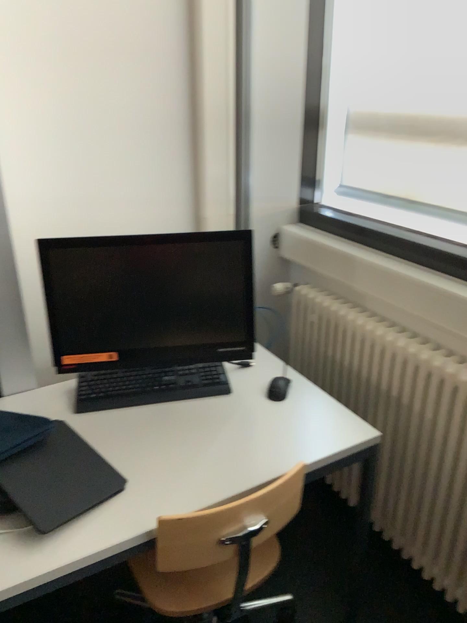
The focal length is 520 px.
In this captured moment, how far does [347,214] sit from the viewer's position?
78.9 inches

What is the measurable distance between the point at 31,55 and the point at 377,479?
68.0 inches

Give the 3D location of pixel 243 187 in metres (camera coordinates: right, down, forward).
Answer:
(0.04, -0.45, 2.01)

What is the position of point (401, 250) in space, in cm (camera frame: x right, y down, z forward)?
(55, -18, 169)

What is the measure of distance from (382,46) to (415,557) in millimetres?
1914

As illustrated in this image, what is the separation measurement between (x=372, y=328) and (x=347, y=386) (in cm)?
26

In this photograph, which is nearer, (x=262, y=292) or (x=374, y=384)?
(x=374, y=384)

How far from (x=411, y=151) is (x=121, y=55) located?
1.09 meters

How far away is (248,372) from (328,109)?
1175mm

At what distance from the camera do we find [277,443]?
133 cm

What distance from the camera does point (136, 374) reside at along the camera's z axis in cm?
154

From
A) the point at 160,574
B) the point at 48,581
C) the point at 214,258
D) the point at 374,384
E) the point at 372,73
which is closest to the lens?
the point at 48,581

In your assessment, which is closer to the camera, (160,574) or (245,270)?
(160,574)

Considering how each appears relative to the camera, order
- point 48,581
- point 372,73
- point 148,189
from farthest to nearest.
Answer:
point 372,73 → point 148,189 → point 48,581

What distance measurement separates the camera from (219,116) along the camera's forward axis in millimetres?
1822

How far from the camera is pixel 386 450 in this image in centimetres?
172

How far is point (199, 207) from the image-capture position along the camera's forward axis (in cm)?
191

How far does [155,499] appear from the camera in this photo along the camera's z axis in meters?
1.14

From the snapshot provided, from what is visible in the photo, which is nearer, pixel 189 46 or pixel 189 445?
pixel 189 445

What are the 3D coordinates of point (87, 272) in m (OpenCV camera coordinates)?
(-0.40, -0.09, 1.43)

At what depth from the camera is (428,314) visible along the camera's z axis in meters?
1.52

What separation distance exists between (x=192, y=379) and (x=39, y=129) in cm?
89

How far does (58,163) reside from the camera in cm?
165
